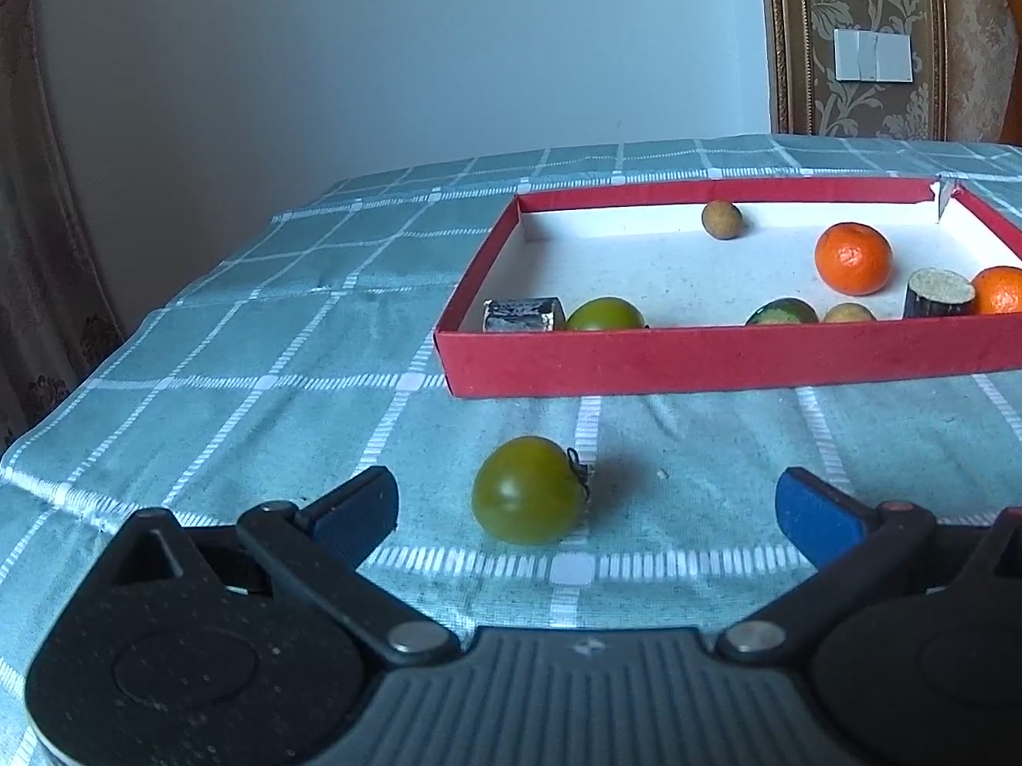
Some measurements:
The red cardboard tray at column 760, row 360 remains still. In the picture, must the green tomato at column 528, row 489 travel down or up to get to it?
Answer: Up.
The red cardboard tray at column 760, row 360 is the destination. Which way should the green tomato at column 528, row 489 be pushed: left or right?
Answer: Right.
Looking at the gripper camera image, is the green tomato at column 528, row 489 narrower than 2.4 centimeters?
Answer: Nope.
